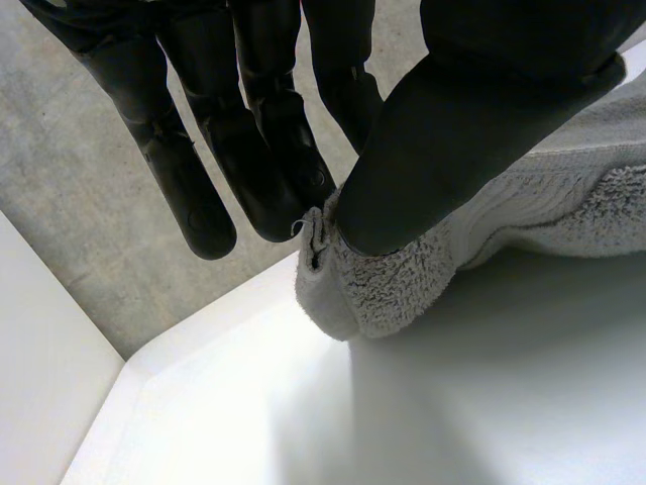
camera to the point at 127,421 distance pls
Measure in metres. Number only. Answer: 0.398
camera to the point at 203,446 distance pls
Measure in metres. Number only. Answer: 0.293
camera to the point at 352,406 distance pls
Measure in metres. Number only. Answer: 0.244
